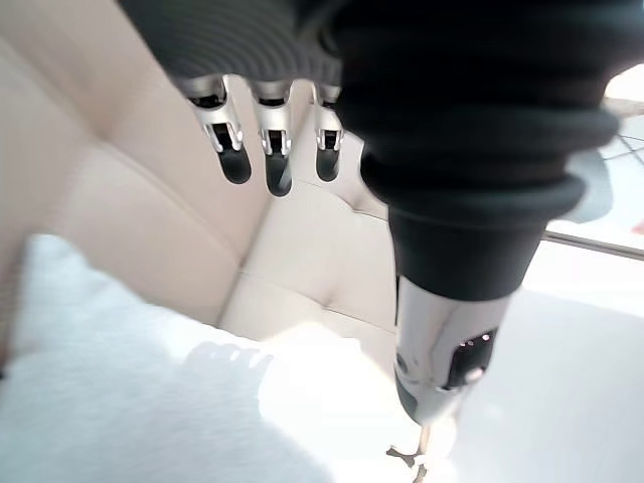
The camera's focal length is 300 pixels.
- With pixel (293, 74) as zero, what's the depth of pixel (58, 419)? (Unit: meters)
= 0.108
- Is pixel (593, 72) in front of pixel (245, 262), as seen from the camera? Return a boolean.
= True
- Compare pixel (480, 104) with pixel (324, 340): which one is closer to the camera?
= pixel (480, 104)
